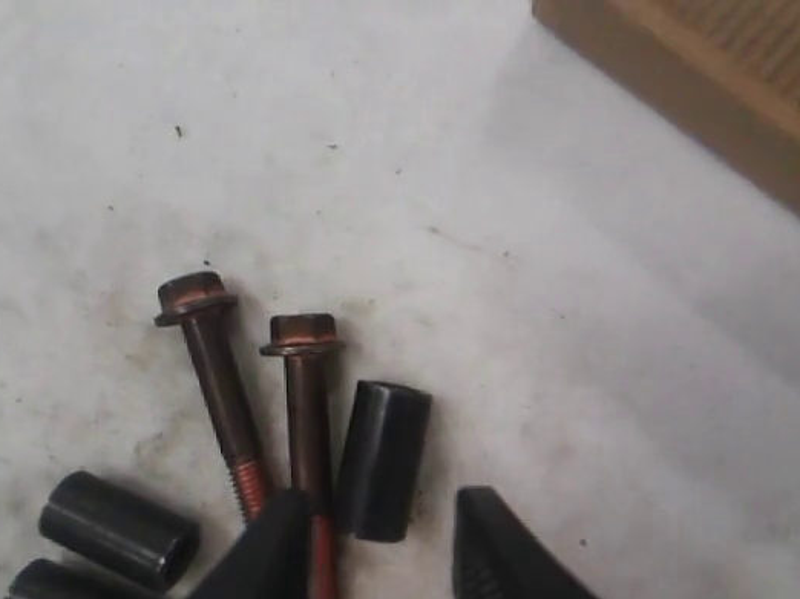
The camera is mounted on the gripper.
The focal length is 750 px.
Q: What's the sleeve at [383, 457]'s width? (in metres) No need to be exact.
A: 0.02 m
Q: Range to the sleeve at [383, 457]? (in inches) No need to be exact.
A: 7 in
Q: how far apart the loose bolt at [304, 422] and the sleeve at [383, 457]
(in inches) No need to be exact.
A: 1 in
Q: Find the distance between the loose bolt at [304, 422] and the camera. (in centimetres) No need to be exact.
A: 18 cm
